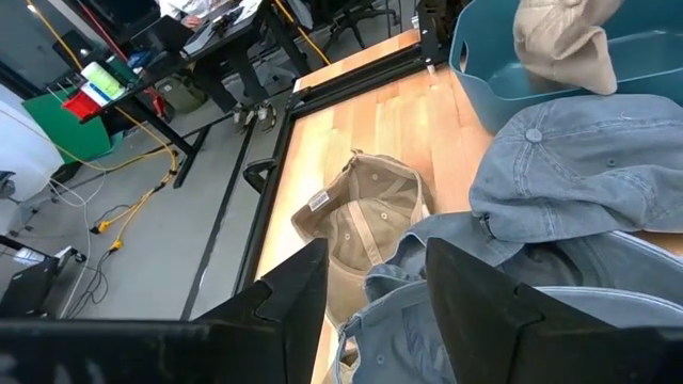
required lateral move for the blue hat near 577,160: right
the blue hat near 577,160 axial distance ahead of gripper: 21.9 centimetres
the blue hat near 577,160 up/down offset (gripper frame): 2.4 centimetres down
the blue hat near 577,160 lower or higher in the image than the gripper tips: higher
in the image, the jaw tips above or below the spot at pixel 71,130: below
